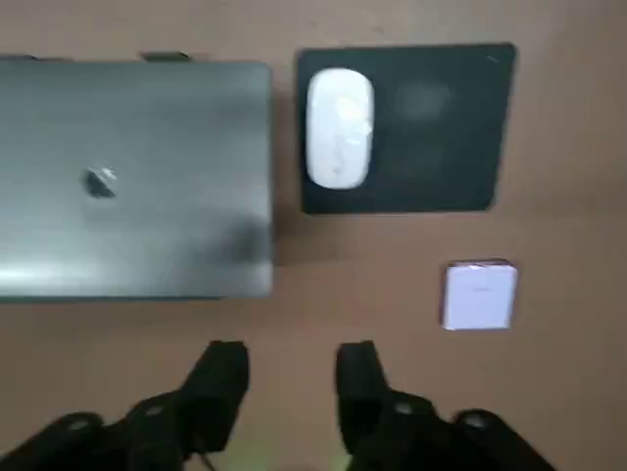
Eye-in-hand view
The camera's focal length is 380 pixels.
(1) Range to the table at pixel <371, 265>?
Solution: 17.3 inches
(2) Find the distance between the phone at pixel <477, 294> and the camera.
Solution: 17.1 inches
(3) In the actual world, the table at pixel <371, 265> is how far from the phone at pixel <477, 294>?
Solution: 5.0 inches
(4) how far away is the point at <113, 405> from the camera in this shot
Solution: 21.0 inches
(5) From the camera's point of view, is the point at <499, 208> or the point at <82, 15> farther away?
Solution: The point at <499, 208>
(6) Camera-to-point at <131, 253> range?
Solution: 13.6 inches
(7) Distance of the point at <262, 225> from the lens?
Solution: 13.6 inches
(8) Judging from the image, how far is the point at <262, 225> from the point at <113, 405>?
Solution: 15.5 inches
